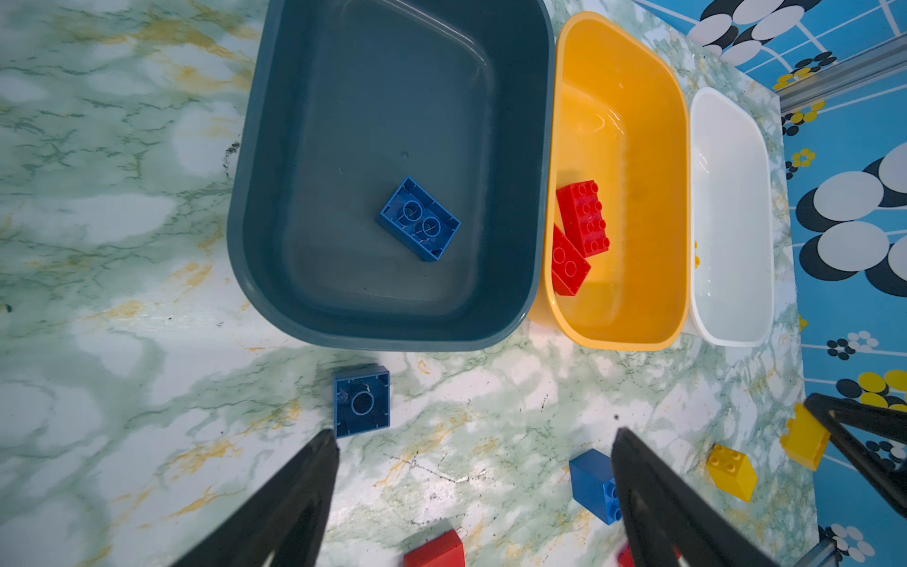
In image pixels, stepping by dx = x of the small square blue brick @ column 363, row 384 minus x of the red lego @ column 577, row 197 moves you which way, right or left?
Left.
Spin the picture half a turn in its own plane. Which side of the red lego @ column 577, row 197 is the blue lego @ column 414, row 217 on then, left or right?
Right.
